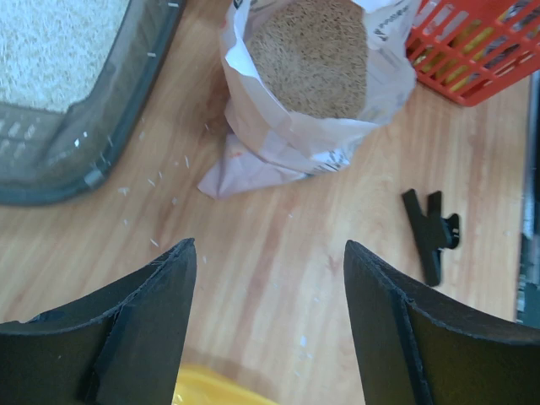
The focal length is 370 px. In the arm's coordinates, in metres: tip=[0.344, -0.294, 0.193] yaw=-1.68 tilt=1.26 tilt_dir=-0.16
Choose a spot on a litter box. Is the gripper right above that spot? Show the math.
Litter box: at (2, 153)
Spot straight below the gripper: (237, 300)
Gap right in the picture ~ -0.170 m
Gap up in the picture ~ 0.082 m
Picture right, in the arm's axes = (cos(yaw), sin(yaw)) = (cos(-1.68), sin(-1.68)) = (-0.109, -0.994)
Picture up, in the arm's axes = (-sin(yaw), cos(yaw)) = (0.994, -0.109)
Move = gap right * picture right + gap up * picture up = -0.170 * (-0.109, -0.994) + 0.082 * (0.994, -0.109) = (0.100, 0.160) m
Target = tip + move = (0.344, -0.294) + (0.100, 0.160) = (0.444, -0.134) m
Distance to move = sqrt(0.100**2 + 0.160**2) = 0.189 m
Lined up (within 0.02 m)? 0.189 >= 0.02, so no
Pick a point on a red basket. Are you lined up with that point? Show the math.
Red basket: at (481, 42)
Spot straight below the gripper: (237, 300)
Gap right in the picture ~ 0.225 m
Gap up in the picture ~ 0.246 m
Picture right, in the arm's axes = (cos(yaw), sin(yaw)) = (cos(-1.68), sin(-1.68)) = (-0.109, -0.994)
Picture up, in the arm's axes = (-sin(yaw), cos(yaw)) = (0.994, -0.109)
Move = gap right * picture right + gap up * picture up = 0.225 * (-0.109, -0.994) + 0.246 * (0.994, -0.109) = (0.220, -0.250) m
Target = tip + move = (0.344, -0.294) + (0.220, -0.250) = (0.564, -0.544) m
Distance to move = sqrt(0.220**2 + (-0.250)**2) = 0.333 m
Lined up (within 0.02 m)? 0.333 >= 0.02, so no
